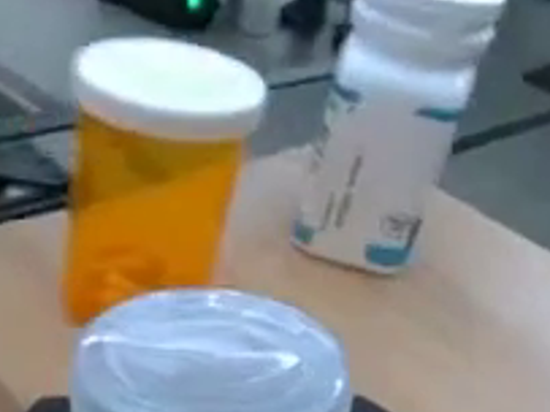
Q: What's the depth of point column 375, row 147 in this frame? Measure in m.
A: 0.267m
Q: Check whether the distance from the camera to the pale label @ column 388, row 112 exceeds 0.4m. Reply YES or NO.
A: NO
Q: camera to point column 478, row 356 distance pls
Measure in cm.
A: 24.3cm
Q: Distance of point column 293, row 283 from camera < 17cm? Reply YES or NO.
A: NO
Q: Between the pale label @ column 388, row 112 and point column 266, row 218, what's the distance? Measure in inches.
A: 2.1in
